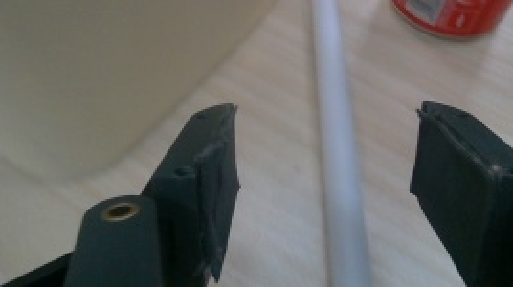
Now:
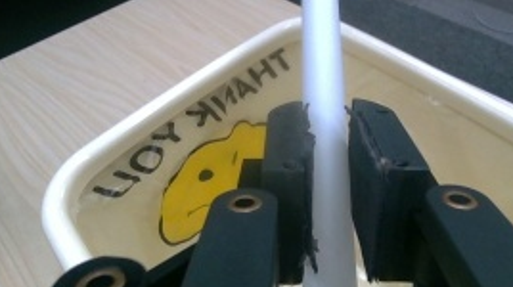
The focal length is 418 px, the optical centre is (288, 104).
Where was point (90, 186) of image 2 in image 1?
out of view
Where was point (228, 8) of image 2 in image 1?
out of view
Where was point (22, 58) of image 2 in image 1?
out of view
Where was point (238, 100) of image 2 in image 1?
out of view
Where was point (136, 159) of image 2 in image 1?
out of view
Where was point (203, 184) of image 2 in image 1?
out of view
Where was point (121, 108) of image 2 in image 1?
out of view
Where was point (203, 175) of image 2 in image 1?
out of view
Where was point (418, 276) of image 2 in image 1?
on the gripper
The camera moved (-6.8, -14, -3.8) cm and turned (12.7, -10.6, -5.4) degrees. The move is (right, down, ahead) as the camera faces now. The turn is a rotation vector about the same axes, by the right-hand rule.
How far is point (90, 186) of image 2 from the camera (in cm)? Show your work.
Match in image 1: out of view, so can't triangulate
Estimated depth ≈ 16.2 cm
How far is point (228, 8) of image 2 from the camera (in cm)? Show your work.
Match in image 1: out of view, so can't triangulate
Estimated depth ≈ 50.4 cm
